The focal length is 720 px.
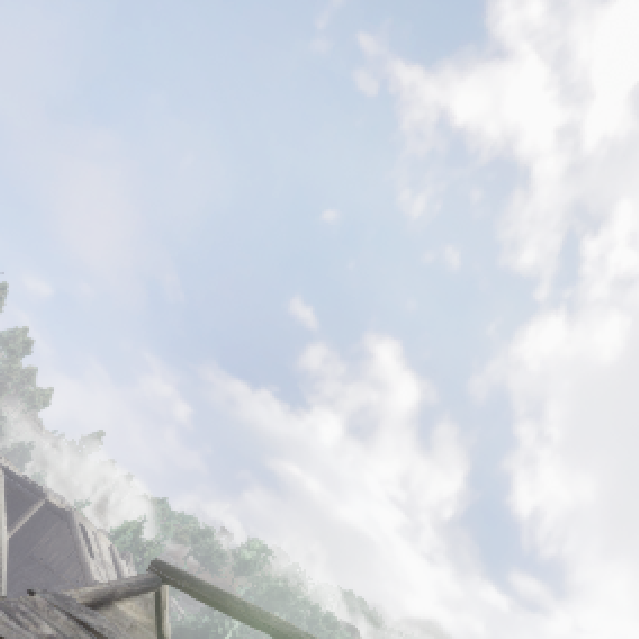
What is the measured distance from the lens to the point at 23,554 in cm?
4306

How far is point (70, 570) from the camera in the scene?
137 feet

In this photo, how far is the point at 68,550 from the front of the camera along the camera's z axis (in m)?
42.6

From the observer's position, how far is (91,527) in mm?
45812

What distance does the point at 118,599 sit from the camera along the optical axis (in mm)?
16103
